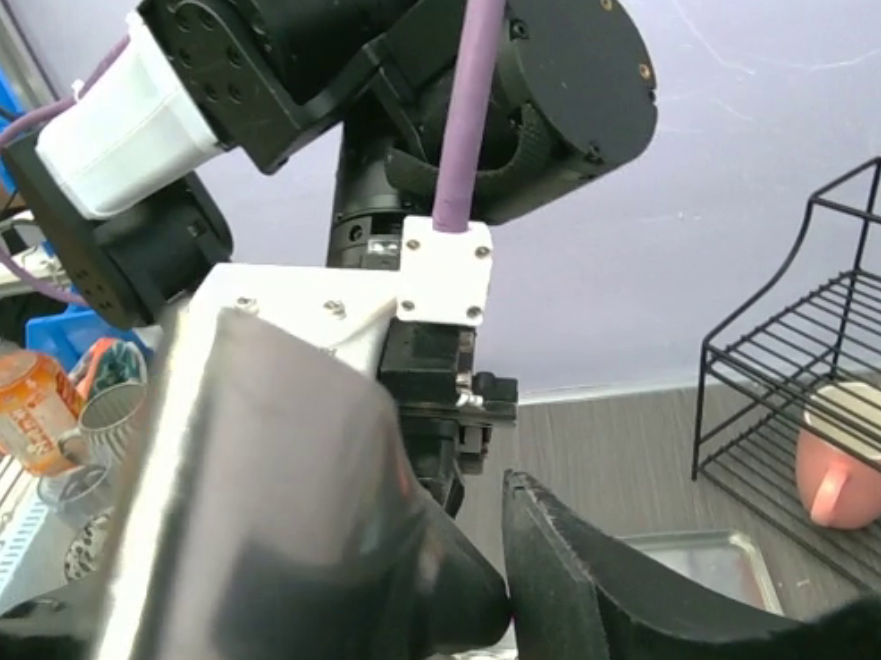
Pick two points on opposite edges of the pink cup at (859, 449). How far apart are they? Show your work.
Real size: about 11.7 cm
Endpoints: (840, 528), (875, 386)
Apparent size = sqrt((875 - 840)^2 + (528 - 386)^2) = 146 px
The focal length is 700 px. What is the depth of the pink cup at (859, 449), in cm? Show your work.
Depth = focal length * real size / apparent size = 700 * 11.7 / 146 = 56.1 cm
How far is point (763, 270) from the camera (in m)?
0.725
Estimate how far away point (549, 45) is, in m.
0.184
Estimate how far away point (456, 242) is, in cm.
21.1
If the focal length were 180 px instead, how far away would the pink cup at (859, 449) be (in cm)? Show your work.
Depth = focal length * real size / apparent size = 180 * 11.7 / 146 = 14.4 cm
